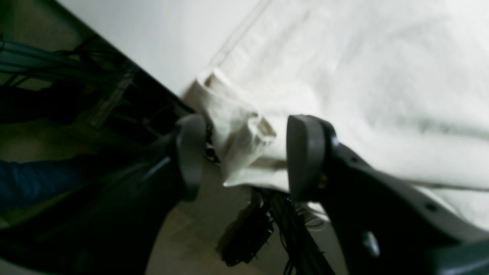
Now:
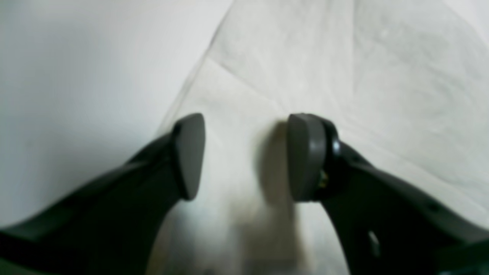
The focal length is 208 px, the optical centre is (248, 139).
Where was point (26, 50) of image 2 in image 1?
out of view
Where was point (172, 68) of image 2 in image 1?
out of view
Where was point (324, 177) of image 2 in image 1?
on the gripper
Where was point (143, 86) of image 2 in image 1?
out of view
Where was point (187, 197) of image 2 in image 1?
on the gripper
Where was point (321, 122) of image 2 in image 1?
on the gripper
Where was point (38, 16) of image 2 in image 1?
out of view
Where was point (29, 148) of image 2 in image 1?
out of view
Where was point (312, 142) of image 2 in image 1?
on the gripper
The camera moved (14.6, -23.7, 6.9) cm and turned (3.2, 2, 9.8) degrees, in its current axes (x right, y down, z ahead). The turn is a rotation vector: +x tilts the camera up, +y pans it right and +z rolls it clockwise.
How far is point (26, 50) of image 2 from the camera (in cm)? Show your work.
In image 1: out of view, so can't triangulate
Depth ≈ 12.1 cm
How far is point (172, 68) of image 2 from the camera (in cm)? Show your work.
In image 1: out of view, so can't triangulate
Depth ≈ 12.8 cm
